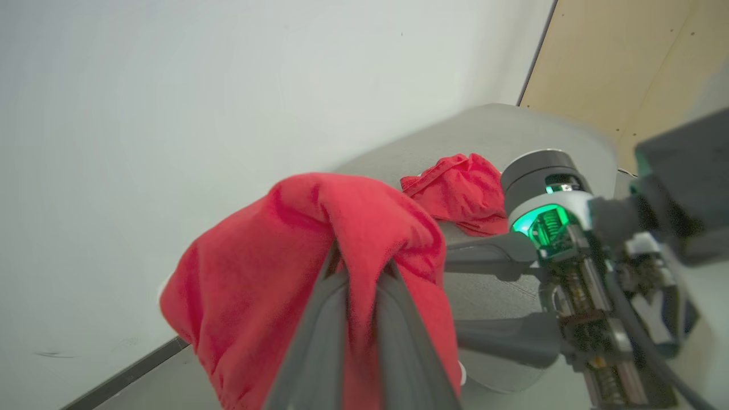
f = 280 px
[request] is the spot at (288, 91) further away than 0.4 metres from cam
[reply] yes
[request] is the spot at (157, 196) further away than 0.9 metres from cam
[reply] no
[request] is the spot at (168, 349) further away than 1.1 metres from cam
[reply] no
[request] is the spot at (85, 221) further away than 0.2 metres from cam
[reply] yes
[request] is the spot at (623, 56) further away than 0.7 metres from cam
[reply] yes
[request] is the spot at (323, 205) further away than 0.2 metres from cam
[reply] no
